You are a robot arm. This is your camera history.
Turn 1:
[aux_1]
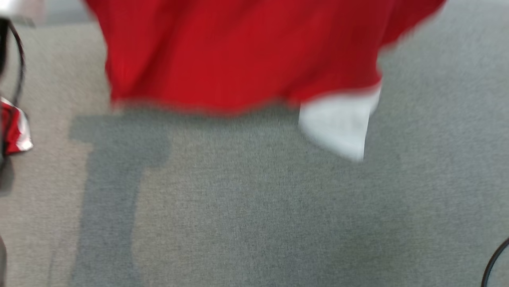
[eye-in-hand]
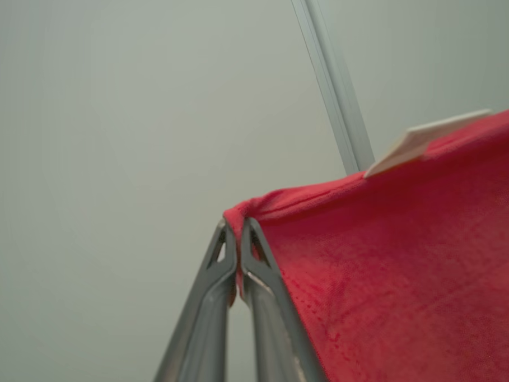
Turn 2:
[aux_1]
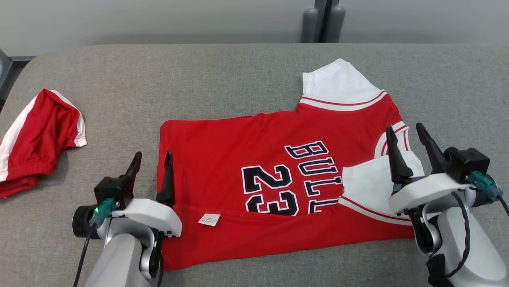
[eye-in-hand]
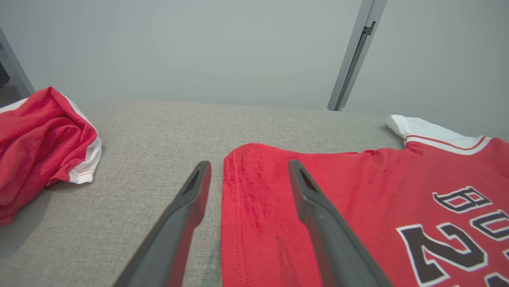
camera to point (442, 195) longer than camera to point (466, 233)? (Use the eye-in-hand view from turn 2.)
Yes
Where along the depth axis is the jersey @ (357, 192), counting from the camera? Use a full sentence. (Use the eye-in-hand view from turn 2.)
In camera coordinates, the jersey @ (357, 192) has a depth of 190 millimeters.
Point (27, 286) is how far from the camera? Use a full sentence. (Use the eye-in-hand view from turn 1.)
The distance from the camera to point (27, 286) is 393 millimeters.
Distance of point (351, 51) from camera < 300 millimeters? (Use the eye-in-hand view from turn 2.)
No
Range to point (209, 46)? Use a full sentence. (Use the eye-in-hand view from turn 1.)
Point (209, 46) appears at a camera distance of 454 millimeters.
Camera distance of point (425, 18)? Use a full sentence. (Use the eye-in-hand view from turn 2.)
The camera's distance to point (425, 18) comes out to 493 millimeters.
